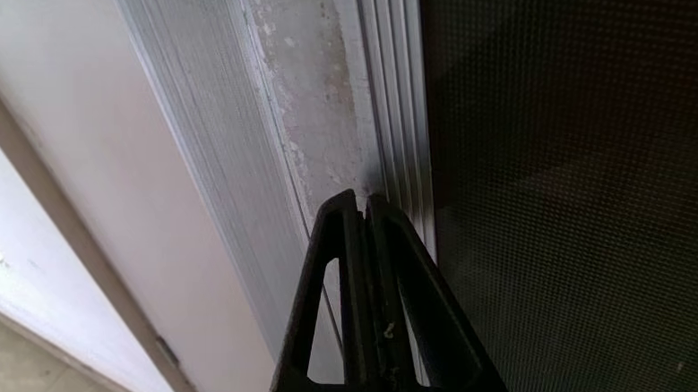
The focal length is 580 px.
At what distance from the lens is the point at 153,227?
0.718m

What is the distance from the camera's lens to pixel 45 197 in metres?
0.814

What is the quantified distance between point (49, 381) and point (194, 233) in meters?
1.243

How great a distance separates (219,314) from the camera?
2.604ft

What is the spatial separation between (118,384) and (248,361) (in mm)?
765

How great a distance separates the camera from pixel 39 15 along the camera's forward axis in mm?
525

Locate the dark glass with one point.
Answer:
(636, 218)

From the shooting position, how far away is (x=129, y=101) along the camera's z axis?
21.30 inches

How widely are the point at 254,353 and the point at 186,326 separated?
151 millimetres

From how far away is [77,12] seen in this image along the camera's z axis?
490mm

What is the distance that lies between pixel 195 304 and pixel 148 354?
34.3 cm

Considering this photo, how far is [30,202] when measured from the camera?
2.697 feet

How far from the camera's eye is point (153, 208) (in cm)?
67.9

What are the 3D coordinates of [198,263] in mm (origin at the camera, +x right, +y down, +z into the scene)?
(-190, 86, 717)

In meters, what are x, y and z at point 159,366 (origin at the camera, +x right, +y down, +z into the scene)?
(-0.380, 0.340, 1.122)

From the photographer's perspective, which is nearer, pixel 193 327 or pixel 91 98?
pixel 91 98
